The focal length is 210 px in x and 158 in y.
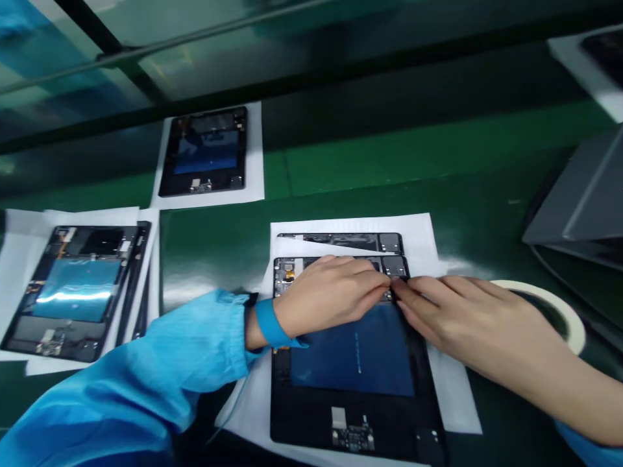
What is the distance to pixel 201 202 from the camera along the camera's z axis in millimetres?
319

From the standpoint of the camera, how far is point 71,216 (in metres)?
0.294

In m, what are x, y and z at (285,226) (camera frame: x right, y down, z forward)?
(-0.037, -0.013, 0.290)

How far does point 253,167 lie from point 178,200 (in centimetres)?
14.5

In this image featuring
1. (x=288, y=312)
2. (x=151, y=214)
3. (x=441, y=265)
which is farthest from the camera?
(x=151, y=214)

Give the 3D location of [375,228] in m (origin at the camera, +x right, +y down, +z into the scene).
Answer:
(0.079, -0.008, 0.280)

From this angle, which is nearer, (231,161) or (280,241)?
(280,241)

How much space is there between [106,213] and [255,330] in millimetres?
343

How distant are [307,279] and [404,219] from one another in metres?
0.158

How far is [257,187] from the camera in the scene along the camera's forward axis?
1.059 ft

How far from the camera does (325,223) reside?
0.946 ft

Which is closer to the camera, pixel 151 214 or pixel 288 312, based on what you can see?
pixel 288 312

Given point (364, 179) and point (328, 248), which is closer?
point (328, 248)

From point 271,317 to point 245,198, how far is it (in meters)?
0.225

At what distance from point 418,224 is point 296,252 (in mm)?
156

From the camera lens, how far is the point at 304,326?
191mm

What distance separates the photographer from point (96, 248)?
1.080 ft

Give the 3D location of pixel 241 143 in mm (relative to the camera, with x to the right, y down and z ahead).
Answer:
(-125, -212, 364)

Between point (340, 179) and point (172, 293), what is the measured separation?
0.328 meters

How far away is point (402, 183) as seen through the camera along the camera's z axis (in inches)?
12.23

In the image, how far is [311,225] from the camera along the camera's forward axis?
0.950 feet

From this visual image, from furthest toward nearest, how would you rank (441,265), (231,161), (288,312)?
1. (231,161)
2. (441,265)
3. (288,312)

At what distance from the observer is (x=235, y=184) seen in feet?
1.084
